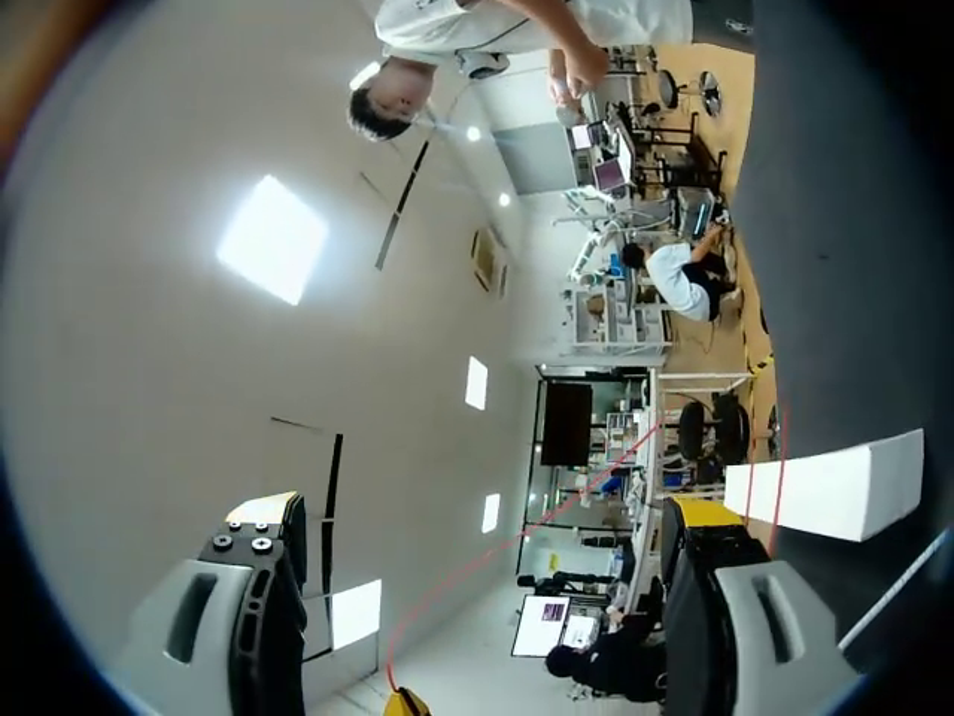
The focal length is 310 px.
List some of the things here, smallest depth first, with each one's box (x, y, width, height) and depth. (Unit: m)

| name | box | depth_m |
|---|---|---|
| black office chair | [678, 392, 73, 93] | 1.371 |
| computer monitor | [617, 133, 18, 46] | 1.671 |
| computer monitor | [593, 158, 35, 34] | 1.896 |
| white shelf | [607, 409, 44, 62] | 1.965 |
| computer monitor | [571, 124, 22, 25] | 3.818 |
| white shelf | [569, 279, 100, 76] | 4.349 |

